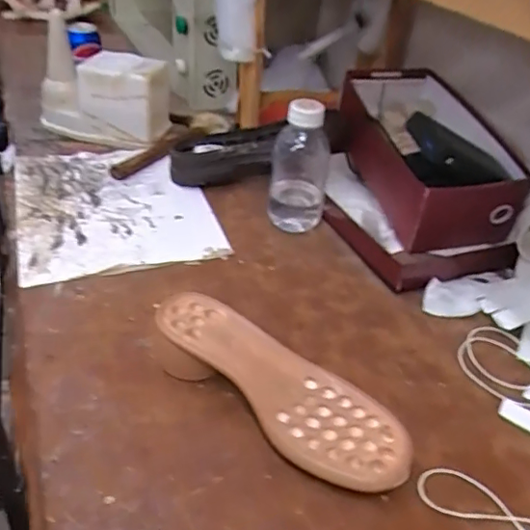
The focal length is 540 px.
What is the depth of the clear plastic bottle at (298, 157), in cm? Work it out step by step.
Edges: (306, 98), (293, 233)
Real size ~ 16.6 cm
Apparent size = sqrt((306 - 293)**2 + (233 - 98)**2) = 136 px
Depth = focal length * real size / apparent size = 540 * 16.6 / 136 = 65.9 cm
